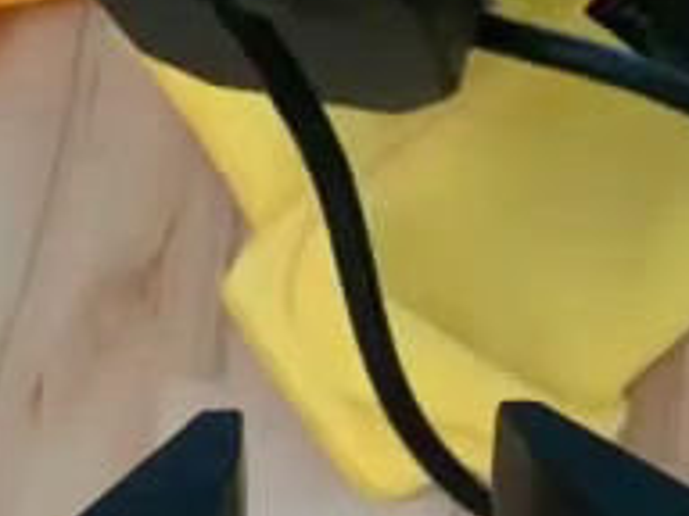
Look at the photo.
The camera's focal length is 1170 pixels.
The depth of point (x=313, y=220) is 14.7 inches.
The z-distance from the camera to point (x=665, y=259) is 13.7 inches.
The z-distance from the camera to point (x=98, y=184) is 15.6 inches.
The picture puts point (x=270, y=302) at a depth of 14.5 inches.
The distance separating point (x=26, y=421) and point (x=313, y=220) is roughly 4.6 inches.
